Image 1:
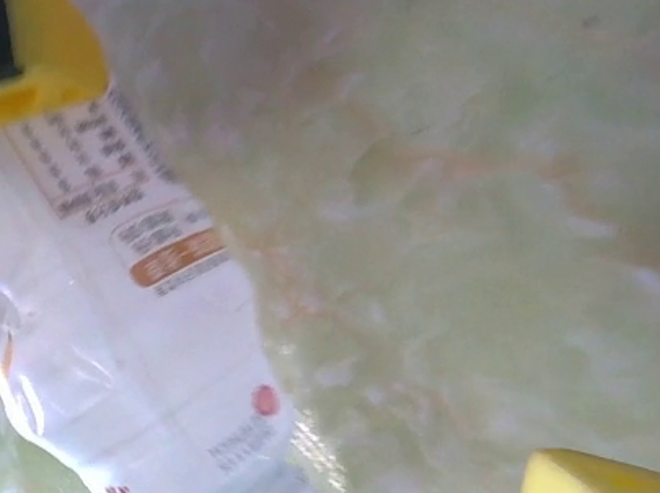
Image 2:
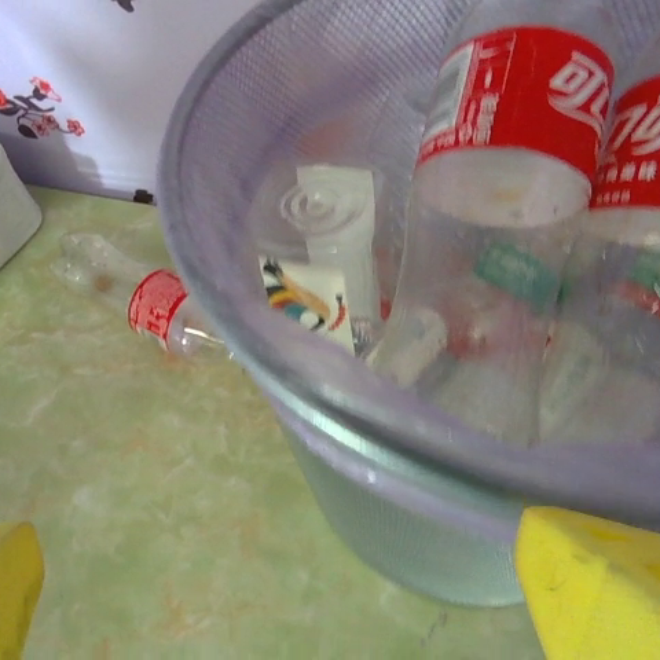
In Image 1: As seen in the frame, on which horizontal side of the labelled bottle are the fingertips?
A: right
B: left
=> A: right
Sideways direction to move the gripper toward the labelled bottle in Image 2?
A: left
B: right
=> B: right
